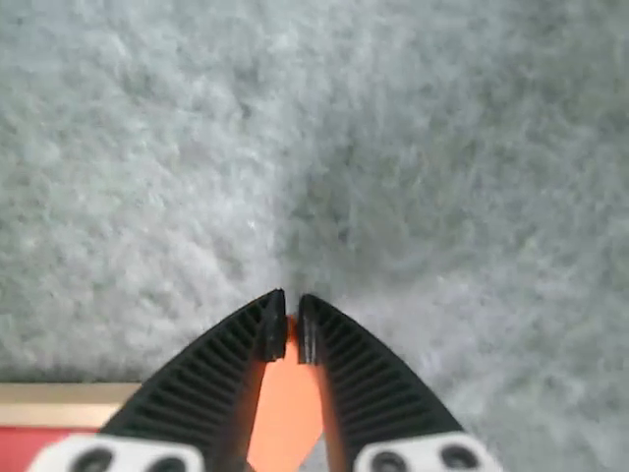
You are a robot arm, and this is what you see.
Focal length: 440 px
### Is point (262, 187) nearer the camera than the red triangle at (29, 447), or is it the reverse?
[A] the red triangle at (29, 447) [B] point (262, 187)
B

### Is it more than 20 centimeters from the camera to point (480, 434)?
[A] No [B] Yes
A

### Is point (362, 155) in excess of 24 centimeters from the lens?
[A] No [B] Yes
A

